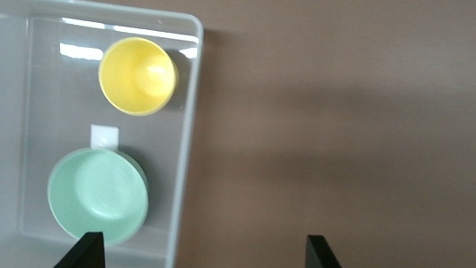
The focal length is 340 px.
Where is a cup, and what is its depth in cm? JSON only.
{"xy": [137, 75], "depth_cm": 41.7}
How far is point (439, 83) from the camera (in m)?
0.42
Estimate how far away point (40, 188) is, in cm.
45.7
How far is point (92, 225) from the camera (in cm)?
44.5
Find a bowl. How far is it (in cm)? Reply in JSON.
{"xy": [98, 195], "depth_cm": 45.3}
